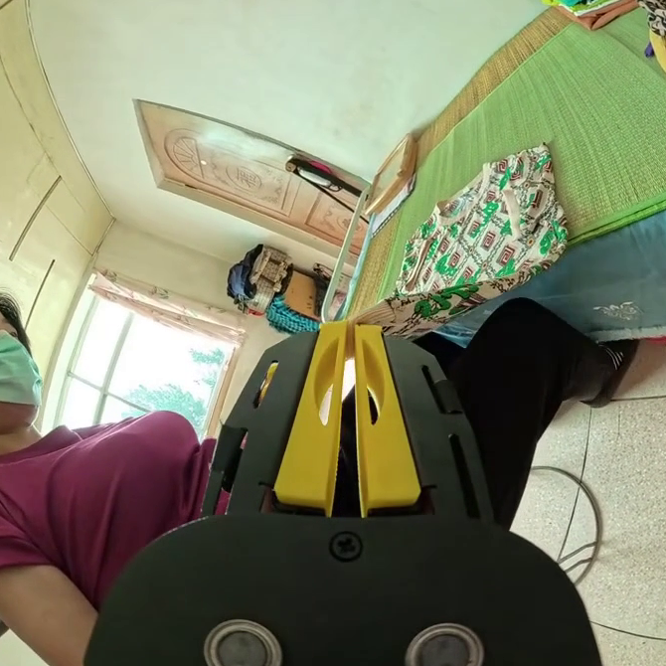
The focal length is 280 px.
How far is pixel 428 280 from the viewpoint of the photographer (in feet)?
2.381

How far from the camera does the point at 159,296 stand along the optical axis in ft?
10.268

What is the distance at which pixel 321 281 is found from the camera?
3.109 meters

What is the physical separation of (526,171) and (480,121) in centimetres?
45.7

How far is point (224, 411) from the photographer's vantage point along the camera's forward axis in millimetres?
3354

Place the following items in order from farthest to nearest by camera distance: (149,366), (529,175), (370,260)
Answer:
(149,366)
(370,260)
(529,175)

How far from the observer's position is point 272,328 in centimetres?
360.2

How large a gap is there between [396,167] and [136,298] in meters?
3.411

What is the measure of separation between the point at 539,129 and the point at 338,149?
4.401 feet

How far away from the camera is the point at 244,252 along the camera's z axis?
3198mm

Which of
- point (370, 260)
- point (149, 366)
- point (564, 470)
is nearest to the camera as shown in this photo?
point (564, 470)

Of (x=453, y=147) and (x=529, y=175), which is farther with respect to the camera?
(x=453, y=147)

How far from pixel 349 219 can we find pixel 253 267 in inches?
43.24

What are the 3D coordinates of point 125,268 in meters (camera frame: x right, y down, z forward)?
(-2.767, -0.846, 3.063)

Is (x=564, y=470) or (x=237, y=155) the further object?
(x=237, y=155)

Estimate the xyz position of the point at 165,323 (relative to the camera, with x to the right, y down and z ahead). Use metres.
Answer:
(-2.093, -0.117, 3.121)

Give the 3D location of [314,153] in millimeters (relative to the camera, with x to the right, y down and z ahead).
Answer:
(-129, -1177, 1610)

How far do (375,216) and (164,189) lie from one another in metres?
2.254

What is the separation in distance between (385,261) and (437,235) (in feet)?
1.233

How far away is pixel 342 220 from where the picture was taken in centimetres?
229.2

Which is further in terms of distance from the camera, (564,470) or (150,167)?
(150,167)

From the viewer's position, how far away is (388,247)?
3.833ft

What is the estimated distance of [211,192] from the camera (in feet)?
7.794
